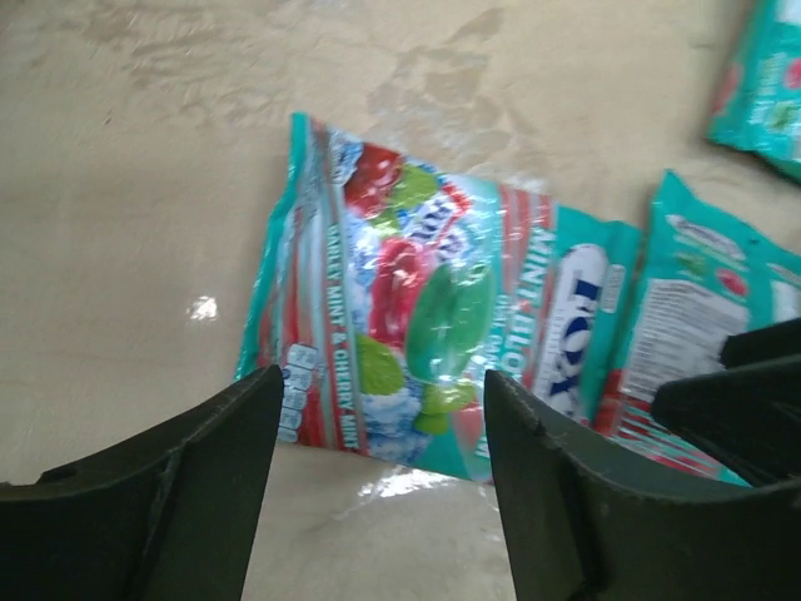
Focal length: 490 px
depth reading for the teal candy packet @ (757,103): 25 cm
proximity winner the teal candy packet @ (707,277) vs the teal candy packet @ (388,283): the teal candy packet @ (388,283)
